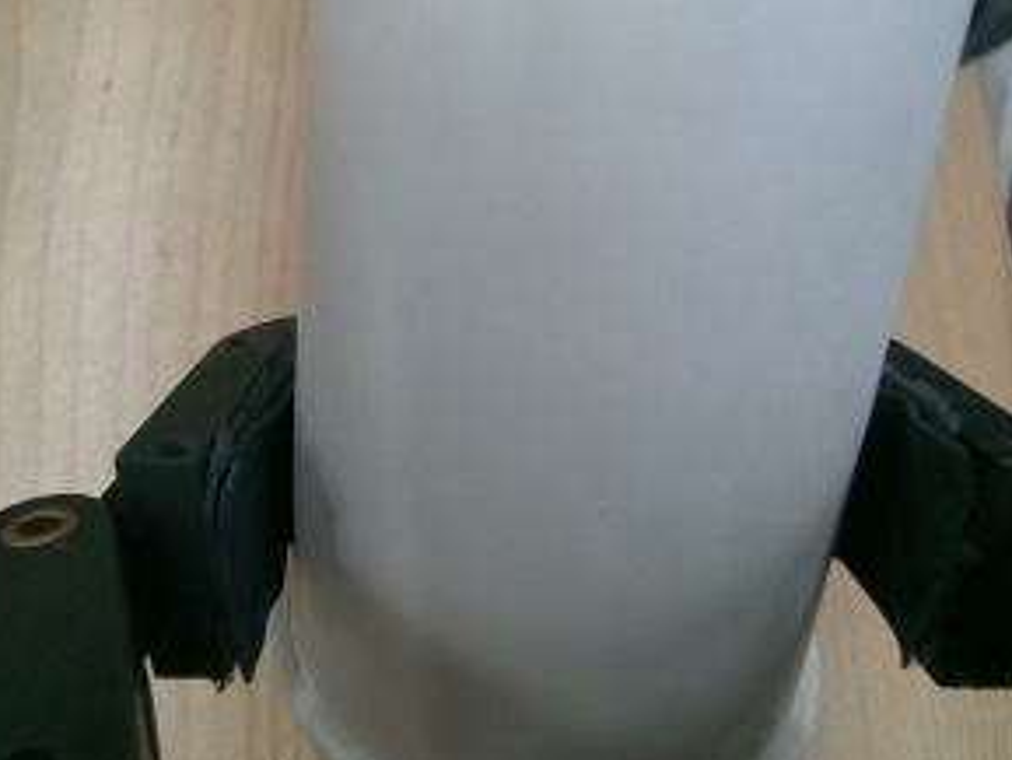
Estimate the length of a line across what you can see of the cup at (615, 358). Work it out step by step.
Actual size ≈ 5.5 cm
Edges: (300, 349), (881, 367)
Size in the image = √((881 - 300)² + (367 - 349)²) = 581 px
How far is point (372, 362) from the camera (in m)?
0.068
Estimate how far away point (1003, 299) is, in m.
0.191
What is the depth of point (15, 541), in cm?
6.4
